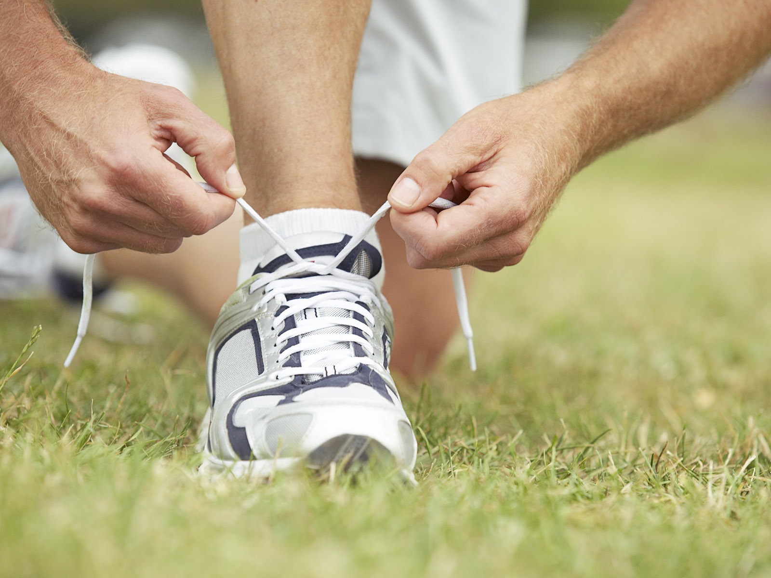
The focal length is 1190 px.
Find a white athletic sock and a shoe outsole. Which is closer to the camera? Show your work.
White athletic sock: at (300, 235), depth ≈ 68.0 cm
Shoe outsole: at (315, 461), depth ≈ 60.0 cm
Depths: 60.0 < 68.0
Answer: shoe outsole
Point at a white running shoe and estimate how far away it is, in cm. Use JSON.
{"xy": [307, 364], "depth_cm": 64.0}
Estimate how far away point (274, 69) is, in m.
0.70
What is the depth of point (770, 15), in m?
0.78
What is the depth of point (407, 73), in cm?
98.0
